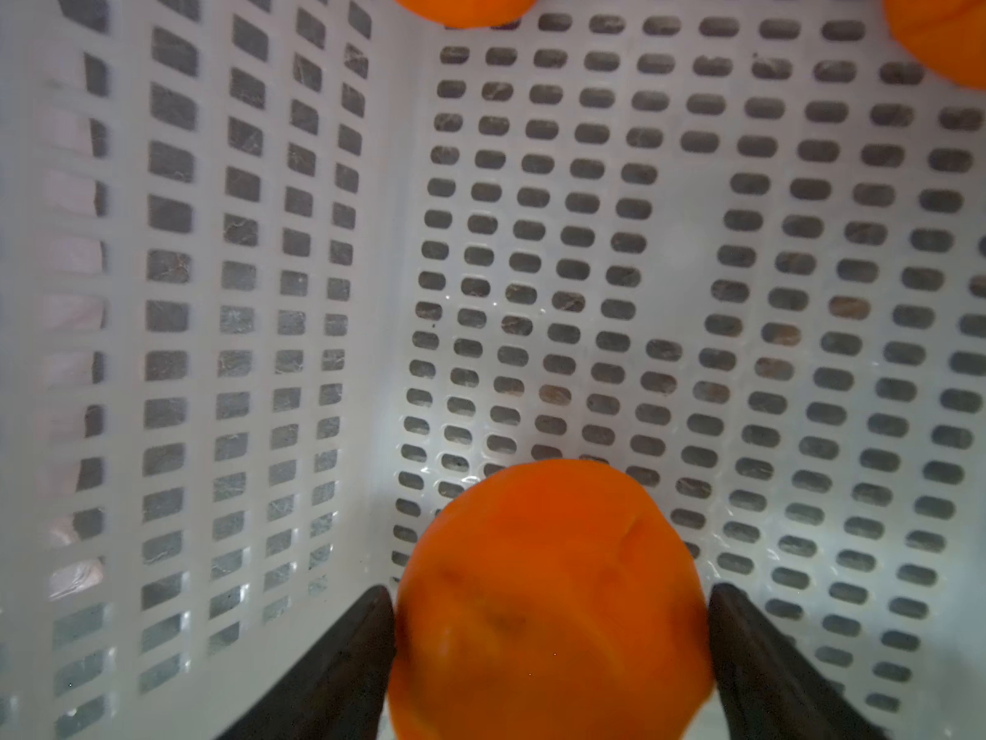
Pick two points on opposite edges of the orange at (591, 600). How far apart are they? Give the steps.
Real span ≈ 6.8 cm
Endpoints: (397, 600), (704, 600)
Span in pixels = 704 - 397 = 307 px
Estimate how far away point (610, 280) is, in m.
0.13
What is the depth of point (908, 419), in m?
0.12
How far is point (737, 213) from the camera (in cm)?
12.4
